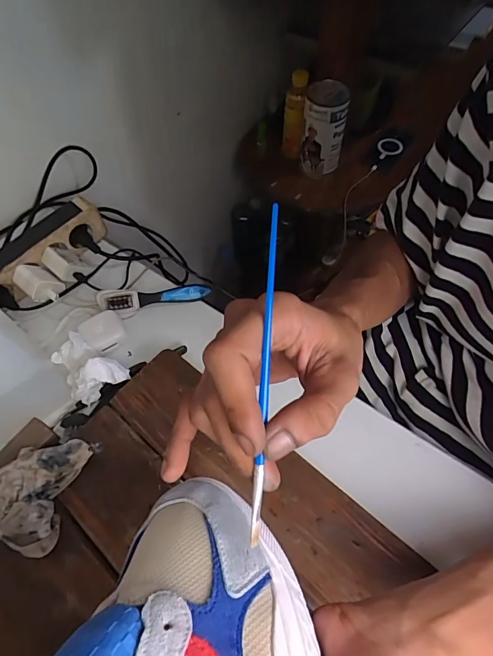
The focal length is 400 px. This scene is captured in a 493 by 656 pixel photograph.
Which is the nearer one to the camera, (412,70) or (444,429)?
(444,429)

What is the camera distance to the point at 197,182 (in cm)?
101.4

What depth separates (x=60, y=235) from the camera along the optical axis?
54.3cm

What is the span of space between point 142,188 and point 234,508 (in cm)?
85.2

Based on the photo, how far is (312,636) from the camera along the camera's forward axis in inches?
7.52

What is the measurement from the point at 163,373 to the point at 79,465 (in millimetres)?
122

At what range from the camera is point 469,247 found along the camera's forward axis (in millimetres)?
326

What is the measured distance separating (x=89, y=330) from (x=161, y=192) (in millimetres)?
587

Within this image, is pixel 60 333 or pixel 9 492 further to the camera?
pixel 60 333

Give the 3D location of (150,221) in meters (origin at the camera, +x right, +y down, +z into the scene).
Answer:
(-0.241, -0.268, 1.010)

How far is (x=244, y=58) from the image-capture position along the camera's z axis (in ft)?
2.925

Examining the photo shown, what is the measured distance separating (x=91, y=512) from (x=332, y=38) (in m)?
0.863

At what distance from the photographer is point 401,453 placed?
0.430 metres

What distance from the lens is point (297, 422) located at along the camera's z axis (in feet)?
0.614

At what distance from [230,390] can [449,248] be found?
25.8 cm

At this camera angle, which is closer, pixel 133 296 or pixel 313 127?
pixel 133 296

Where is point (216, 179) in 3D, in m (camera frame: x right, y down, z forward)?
(-0.077, -0.385, 1.039)

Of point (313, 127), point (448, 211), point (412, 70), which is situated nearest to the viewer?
point (448, 211)

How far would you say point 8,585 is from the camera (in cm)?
34.6

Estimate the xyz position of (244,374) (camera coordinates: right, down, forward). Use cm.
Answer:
(-0.1, 2.1, 17.9)

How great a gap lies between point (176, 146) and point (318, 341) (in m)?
0.823

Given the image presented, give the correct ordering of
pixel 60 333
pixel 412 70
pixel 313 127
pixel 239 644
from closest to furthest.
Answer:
1. pixel 239 644
2. pixel 60 333
3. pixel 313 127
4. pixel 412 70

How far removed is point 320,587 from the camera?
33.2 centimetres
